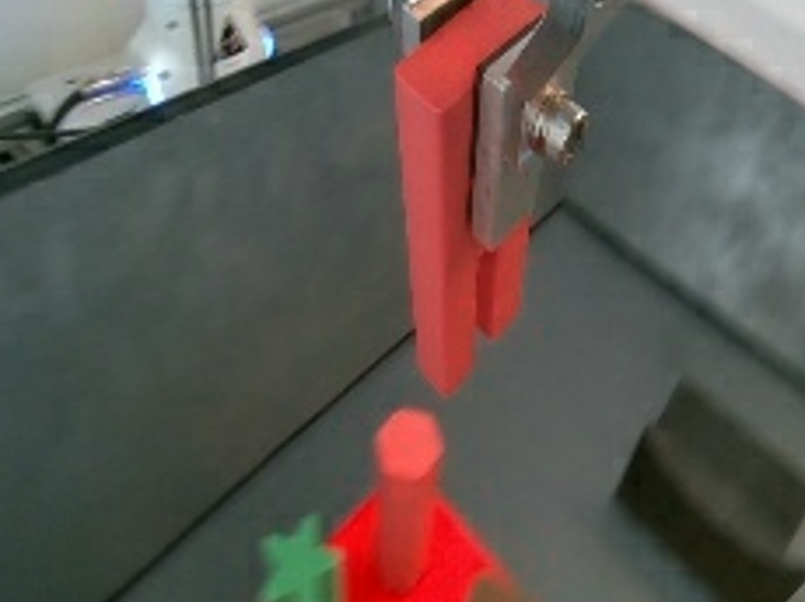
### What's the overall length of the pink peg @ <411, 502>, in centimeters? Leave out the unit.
9.5

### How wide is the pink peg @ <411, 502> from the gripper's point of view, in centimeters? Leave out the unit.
3.0

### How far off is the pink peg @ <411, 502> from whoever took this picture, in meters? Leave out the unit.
0.284

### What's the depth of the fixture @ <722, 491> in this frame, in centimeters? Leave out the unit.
45.4

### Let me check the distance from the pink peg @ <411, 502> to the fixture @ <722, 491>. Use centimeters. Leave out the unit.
30.8

